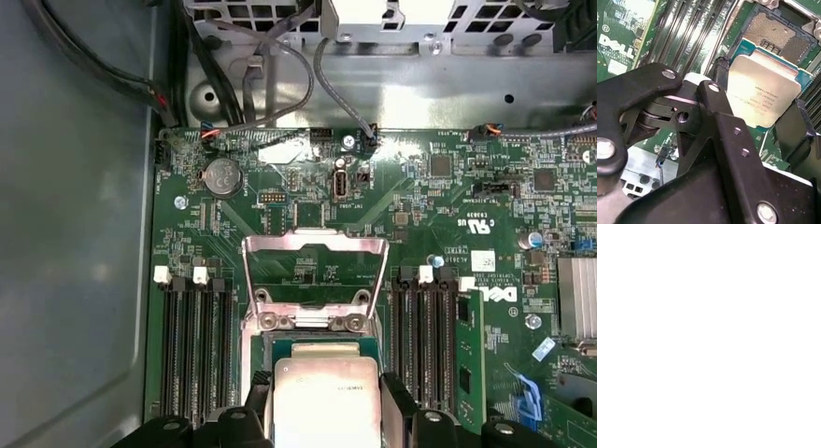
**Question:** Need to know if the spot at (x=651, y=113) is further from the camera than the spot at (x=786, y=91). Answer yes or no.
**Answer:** no

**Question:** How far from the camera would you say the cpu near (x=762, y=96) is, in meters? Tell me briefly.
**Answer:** From the lens, the cpu near (x=762, y=96) is about 0.147 meters away.

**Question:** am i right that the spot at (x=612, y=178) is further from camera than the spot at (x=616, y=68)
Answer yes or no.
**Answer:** no

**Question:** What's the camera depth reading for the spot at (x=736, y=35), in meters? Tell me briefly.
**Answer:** Measured from the camera, the spot at (x=736, y=35) is 0.176 meters away.

